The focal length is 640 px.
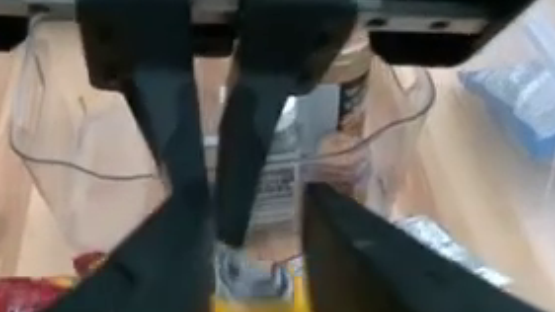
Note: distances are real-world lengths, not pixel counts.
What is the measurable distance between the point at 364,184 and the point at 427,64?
0.216m

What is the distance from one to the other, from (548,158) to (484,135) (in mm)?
113

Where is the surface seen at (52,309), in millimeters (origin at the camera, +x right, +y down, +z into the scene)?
(-23, 15, 64)

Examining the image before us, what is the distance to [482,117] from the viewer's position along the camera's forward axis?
1.714ft

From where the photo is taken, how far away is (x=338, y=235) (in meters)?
0.087

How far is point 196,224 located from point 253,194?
0.257 feet

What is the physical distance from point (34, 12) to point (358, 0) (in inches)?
3.75

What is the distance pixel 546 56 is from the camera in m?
0.345

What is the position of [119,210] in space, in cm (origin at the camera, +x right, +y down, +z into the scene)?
(-10.0, 3.4, 40.1)

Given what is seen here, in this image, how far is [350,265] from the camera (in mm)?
83

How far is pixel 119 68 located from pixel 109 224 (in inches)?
10.21

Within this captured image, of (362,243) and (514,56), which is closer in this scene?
(362,243)

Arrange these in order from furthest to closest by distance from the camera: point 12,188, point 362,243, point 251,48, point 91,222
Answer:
point 12,188 > point 91,222 > point 251,48 > point 362,243

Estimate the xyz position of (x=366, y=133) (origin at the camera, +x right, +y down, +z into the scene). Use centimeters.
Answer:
(6.0, -1.7, 45.7)

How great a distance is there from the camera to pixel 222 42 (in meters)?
0.206

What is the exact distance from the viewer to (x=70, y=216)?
1.332 ft

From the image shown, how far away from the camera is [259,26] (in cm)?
16.5

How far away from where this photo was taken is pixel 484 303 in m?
0.070

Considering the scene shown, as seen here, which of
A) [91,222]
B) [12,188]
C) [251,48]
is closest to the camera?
[251,48]

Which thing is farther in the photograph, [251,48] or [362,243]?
[251,48]

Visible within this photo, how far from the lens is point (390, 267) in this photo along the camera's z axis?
7.7 cm

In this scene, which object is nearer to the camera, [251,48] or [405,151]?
[251,48]

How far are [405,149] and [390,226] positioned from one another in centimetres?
33.4
